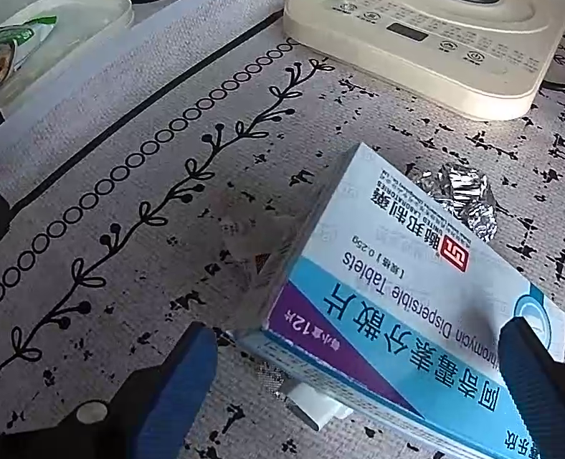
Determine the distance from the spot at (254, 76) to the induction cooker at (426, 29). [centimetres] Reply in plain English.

The real-world distance between the spot at (254, 76) and the induction cooker at (426, 29) is approximately 11 centimeters.

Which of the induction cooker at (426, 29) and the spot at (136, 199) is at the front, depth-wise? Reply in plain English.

The nearer to the camera, of the induction cooker at (426, 29) and the spot at (136, 199), is the spot at (136, 199).

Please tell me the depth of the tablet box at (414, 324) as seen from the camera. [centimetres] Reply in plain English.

Relative to the camera, the tablet box at (414, 324) sits at a depth of 11 centimeters.

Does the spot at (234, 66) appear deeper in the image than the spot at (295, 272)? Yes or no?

Yes

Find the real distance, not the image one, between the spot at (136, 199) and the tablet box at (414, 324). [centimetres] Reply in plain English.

The distance separating the spot at (136, 199) and the tablet box at (414, 324) is roughly 14 centimeters.

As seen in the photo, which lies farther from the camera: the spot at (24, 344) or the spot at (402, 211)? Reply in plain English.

When the spot at (24, 344) and the spot at (402, 211) are compared by camera distance, the farther is the spot at (24, 344).

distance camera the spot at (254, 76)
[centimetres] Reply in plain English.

The spot at (254, 76) has a depth from the camera of 26 centimeters.

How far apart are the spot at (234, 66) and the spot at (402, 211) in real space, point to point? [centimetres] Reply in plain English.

In the real scene, the spot at (234, 66) and the spot at (402, 211) are separated by 19 centimeters, point to point.

